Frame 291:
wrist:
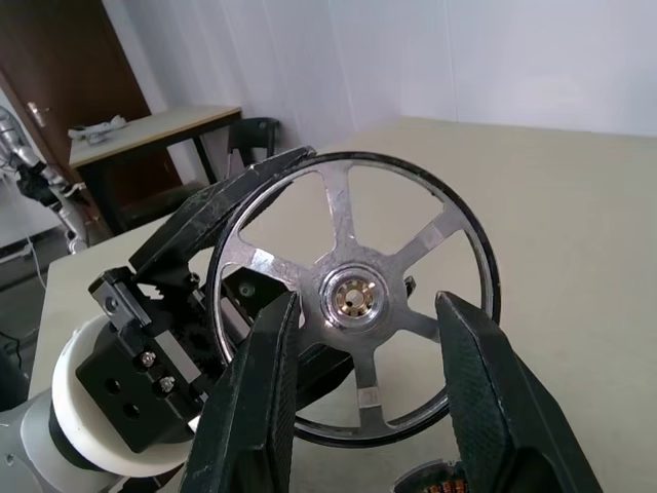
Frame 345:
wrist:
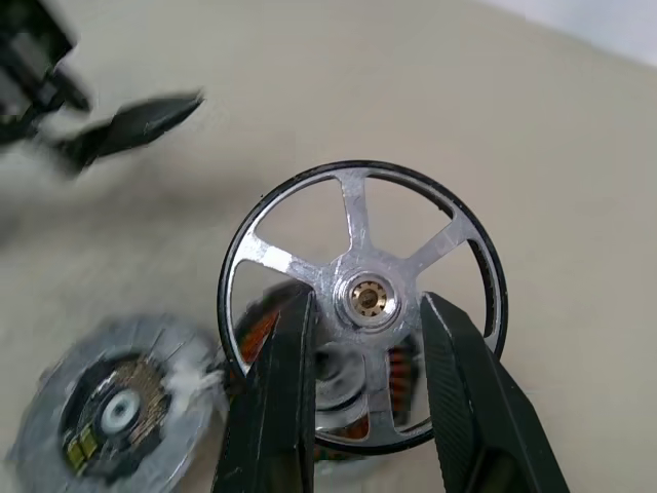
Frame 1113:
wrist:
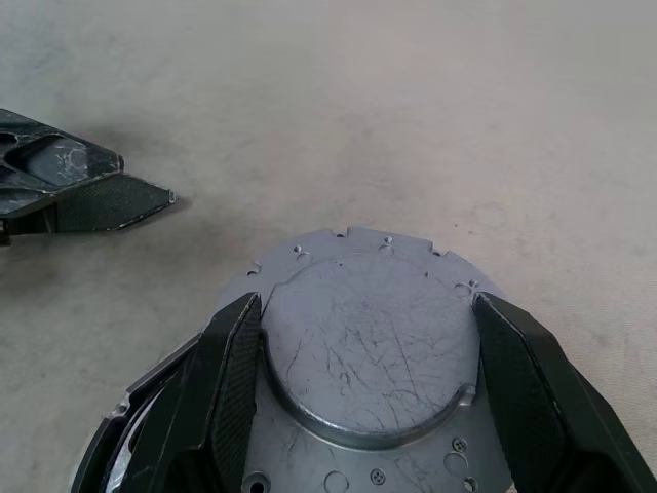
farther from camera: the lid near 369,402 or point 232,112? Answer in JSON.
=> {"result": "point 232,112"}
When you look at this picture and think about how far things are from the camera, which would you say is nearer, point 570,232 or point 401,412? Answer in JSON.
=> {"result": "point 401,412"}
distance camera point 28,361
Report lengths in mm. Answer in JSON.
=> {"result_mm": 140}
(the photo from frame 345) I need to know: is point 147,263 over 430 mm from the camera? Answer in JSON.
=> {"result": false}
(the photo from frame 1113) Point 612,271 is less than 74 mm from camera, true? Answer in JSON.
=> {"result": false}
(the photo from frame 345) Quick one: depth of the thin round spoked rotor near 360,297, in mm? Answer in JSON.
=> {"result_mm": 99}
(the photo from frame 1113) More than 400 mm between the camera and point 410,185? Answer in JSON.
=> {"result": false}
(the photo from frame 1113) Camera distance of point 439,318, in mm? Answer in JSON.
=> {"result_mm": 101}
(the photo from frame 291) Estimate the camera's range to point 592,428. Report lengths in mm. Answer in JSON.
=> {"result_mm": 212}
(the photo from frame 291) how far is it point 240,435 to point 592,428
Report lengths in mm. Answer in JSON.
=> {"result_mm": 226}
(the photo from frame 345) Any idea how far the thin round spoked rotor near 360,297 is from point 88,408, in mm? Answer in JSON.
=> {"result_mm": 145}
